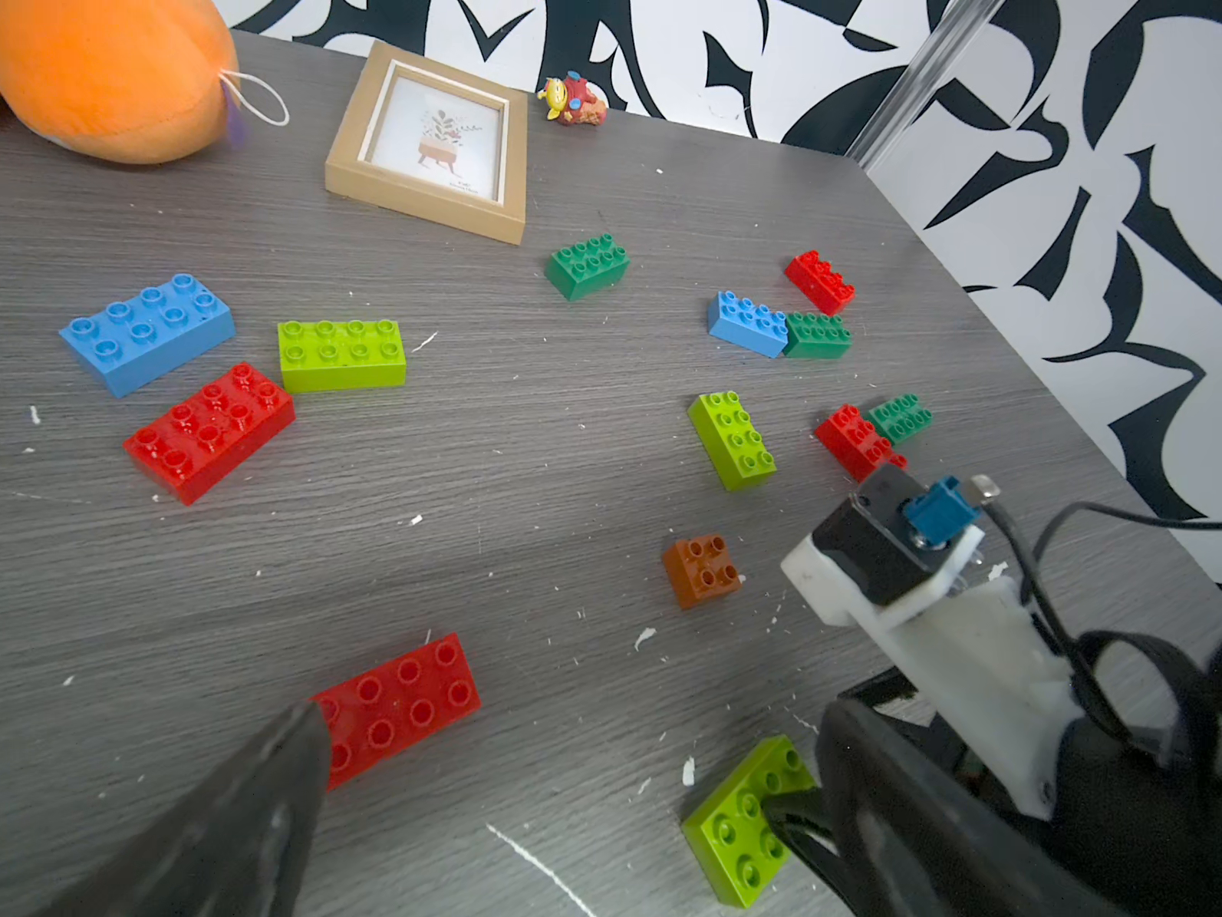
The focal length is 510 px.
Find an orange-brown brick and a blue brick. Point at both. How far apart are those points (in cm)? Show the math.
Orange-brown brick: at (700, 570), depth ≈ 28.4 cm
Blue brick: at (148, 334), depth ≈ 25.1 cm
Offset across the image ≈ 30.1 cm
Depth offset = 28.4 − 25.1 = 3.3 cm
Distance = √(offset across the image² + depth offset²) = √(30.1² + 3.3²) = 30.3 cm
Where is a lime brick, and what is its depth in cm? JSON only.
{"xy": [736, 846], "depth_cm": 22.0}
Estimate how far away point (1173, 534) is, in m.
0.500
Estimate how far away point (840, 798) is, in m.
0.083
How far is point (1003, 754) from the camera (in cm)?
15.1
